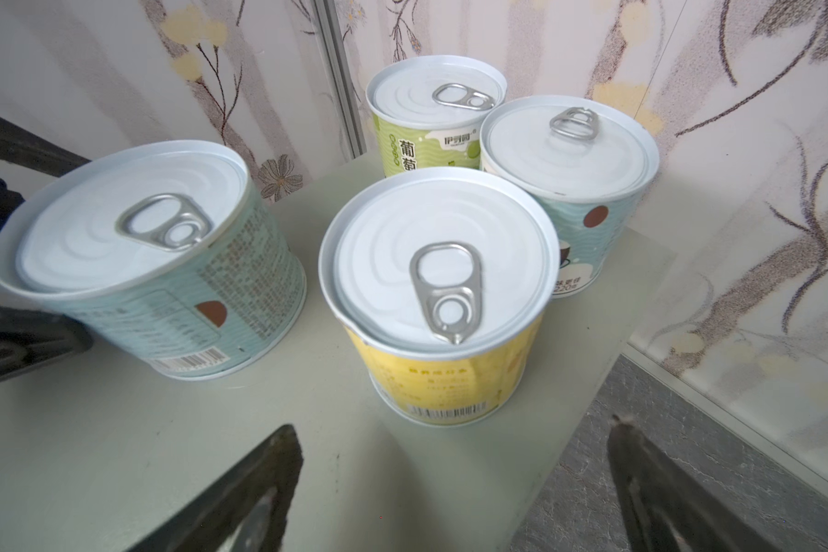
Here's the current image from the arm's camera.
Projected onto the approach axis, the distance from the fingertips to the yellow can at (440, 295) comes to 17 mm.
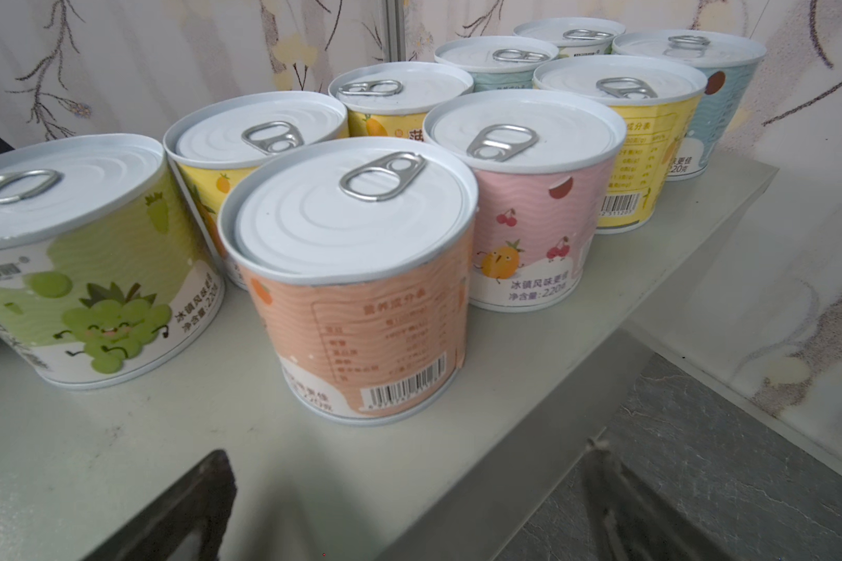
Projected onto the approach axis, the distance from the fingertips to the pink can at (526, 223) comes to 55 mm.
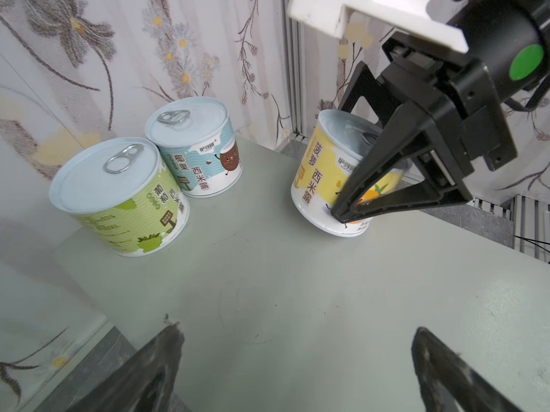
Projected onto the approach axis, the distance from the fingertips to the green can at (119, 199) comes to 83 mm.
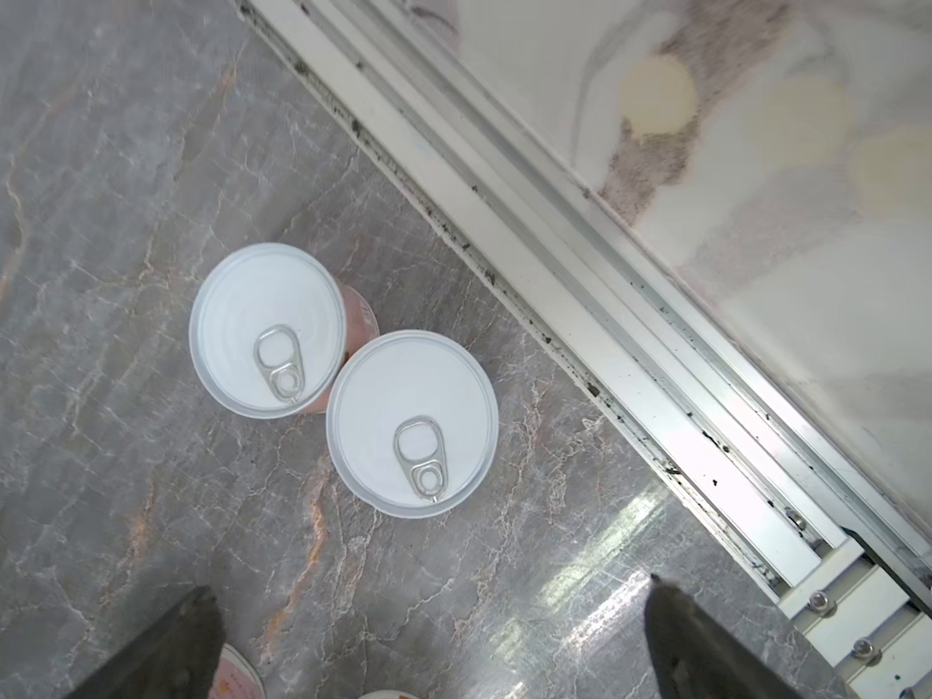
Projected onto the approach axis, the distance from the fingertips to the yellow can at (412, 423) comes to 97 mm.
